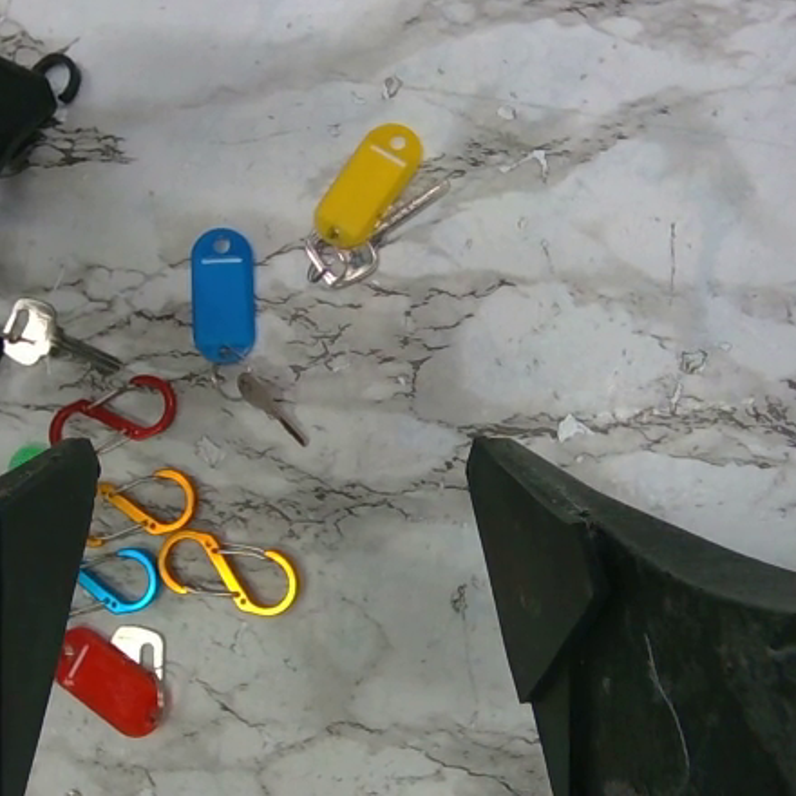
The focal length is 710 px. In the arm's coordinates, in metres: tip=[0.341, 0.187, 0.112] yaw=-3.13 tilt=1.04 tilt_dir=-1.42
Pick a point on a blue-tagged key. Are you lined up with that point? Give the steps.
Blue-tagged key: pixel (221, 295)
Going straight down, the gripper lands at: (358, 458)
Error right in the image ≈ -0.046 m
Error up in the image ≈ 0.058 m
Image right, in the arm's axes = (cos(yaw), sin(yaw)) = (cos(-3.13), sin(-3.13)) = (-1.000, -0.012)
Image up, in the arm's axes = (-sin(yaw), cos(yaw)) = (0.012, -1.000)
Move = error right × image right + error up × image up = -0.046 × (-1.000, -0.012) + 0.058 × (0.012, -1.000) = (0.047, -0.057) m
Goal = tip + move = (0.341, 0.187) + (0.047, -0.057) = (0.388, 0.130) m
Distance to move = √(0.047² + (-0.057)²) = 0.074 m
Lined up (within 0.02 m)? 0.074 ≥ 0.02, so no
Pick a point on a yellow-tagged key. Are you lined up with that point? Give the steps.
Yellow-tagged key: pixel (369, 185)
Going straight down, the gripper lands at: (358, 458)
Error right in the image ≈ 0.008 m
Error up in the image ≈ 0.093 m
Image right, in the arm's axes = (cos(yaw), sin(yaw)) = (cos(-3.13), sin(-3.13)) = (-1.000, -0.012)
Image up, in the arm's axes = (-sin(yaw), cos(yaw)) = (0.012, -1.000)
Move = error right × image right + error up × image up = 0.008 × (-1.000, -0.012) + 0.093 × (0.012, -1.000) = (-0.007, -0.093) m
Goal = tip + move = (0.341, 0.187) + (-0.007, -0.093) = (0.334, 0.094) m
Distance to move = √((-0.007)² + (-0.093)²) = 0.093 m
Lined up (within 0.02 m)? 0.093 ≥ 0.02, so no
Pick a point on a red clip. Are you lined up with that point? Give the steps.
Red clip: pixel (116, 413)
Going straight down, the gripper lands at: (358, 458)
Error right in the image ≈ -0.090 m
Error up in the image ≈ 0.018 m
Image right, in the arm's axes = (cos(yaw), sin(yaw)) = (cos(-3.13), sin(-3.13)) = (-1.000, -0.012)
Image up, in the arm's axes = (-sin(yaw), cos(yaw)) = (0.012, -1.000)
Move = error right × image right + error up × image up = -0.090 × (-1.000, -0.012) + 0.018 × (0.012, -1.000) = (0.090, -0.017) m
Goal = tip + move = (0.341, 0.187) + (0.090, -0.017) = (0.431, 0.170) m
Distance to move = √(0.090² + (-0.017)²) = 0.092 m
Lined up (within 0.02 m)? 0.092 ≥ 0.02, so no
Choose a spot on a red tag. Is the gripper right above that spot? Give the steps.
Red tag: pixel (109, 682)
Going straight down, the gripper lands at: (358, 458)
Error right in the image ≈ -0.090 m
Error up in the image ≈ -0.078 m
Image right, in the arm's axes = (cos(yaw), sin(yaw)) = (cos(-3.13), sin(-3.13)) = (-1.000, -0.012)
Image up, in the arm's axes = (-sin(yaw), cos(yaw)) = (0.012, -1.000)
Move = error right × image right + error up × image up = -0.090 × (-1.000, -0.012) + (-0.078) × (0.012, -1.000) = (0.089, 0.079) m
Goal = tip + move = (0.341, 0.187) + (0.089, 0.079) = (0.430, 0.266) m
Distance to move = √(0.089² + 0.079²) = 0.119 m
Lined up (within 0.02 m)? 0.119 ≥ 0.02, so no
